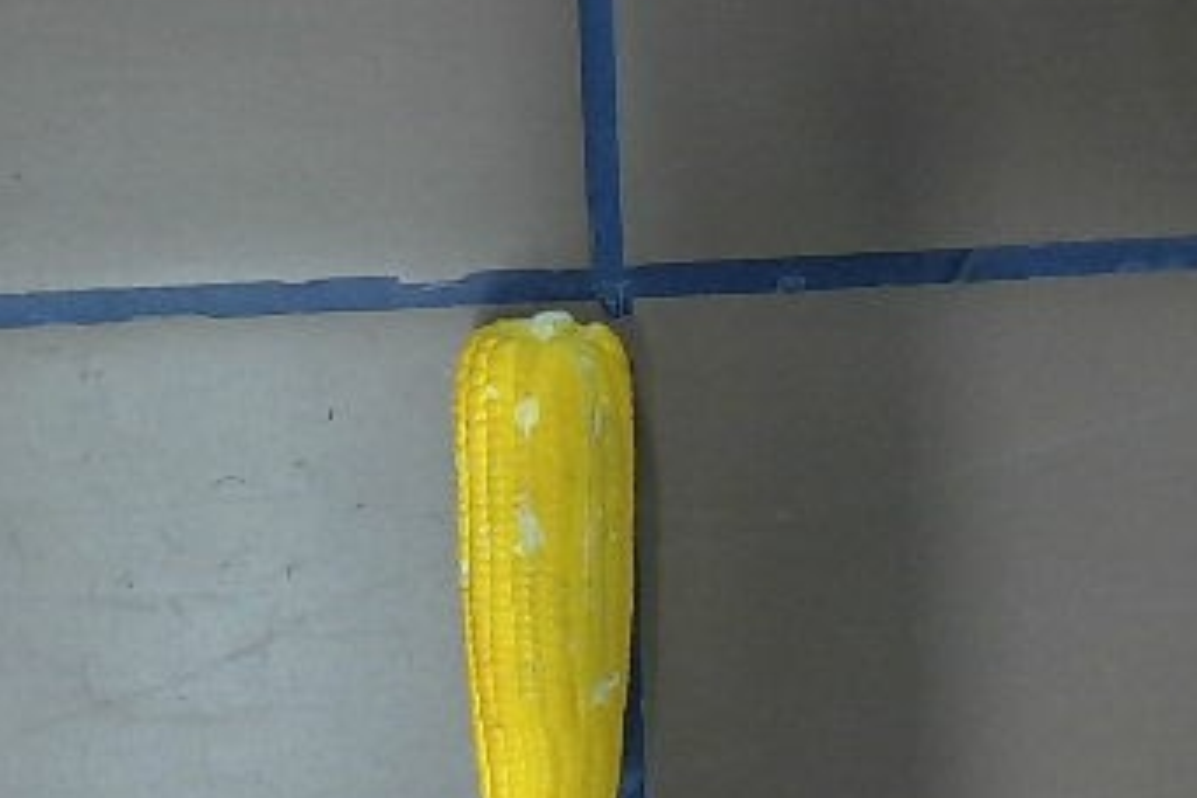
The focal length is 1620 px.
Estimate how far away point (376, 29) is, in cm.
46.6
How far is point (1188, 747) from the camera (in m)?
0.495
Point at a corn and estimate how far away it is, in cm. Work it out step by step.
Location: (547, 411)
Opposite edges: (467, 623), (628, 623)
Apparent span = 628 - 467 = 161 px
True span ≈ 4.5 cm
Distance from the camera = focal length · true span / apparent span = 1620 · 4.5 / 161 = 45.3 cm
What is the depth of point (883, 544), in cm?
48.8
